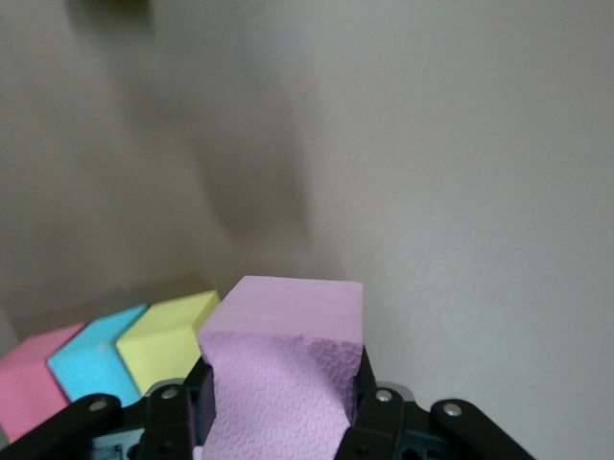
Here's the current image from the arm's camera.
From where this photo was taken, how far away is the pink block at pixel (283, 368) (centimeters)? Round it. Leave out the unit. 13
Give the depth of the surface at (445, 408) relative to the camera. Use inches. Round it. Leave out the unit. 4
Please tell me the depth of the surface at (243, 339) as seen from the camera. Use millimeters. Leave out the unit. 127
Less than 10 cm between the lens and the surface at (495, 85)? no
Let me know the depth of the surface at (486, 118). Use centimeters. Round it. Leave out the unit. 26
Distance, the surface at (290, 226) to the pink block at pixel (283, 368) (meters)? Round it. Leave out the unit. 0.18
